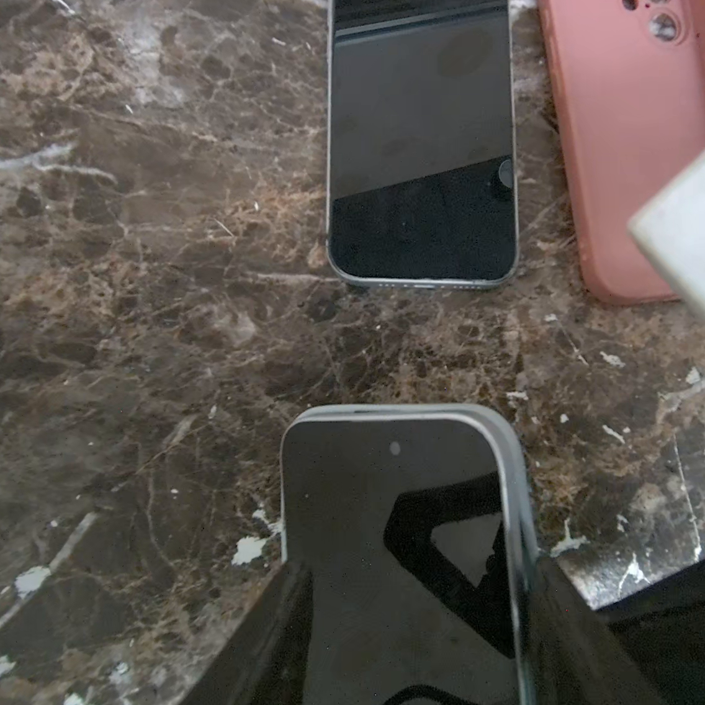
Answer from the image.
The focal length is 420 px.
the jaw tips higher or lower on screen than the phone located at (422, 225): lower
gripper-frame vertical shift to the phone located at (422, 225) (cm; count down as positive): -6
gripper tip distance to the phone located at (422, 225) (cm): 11
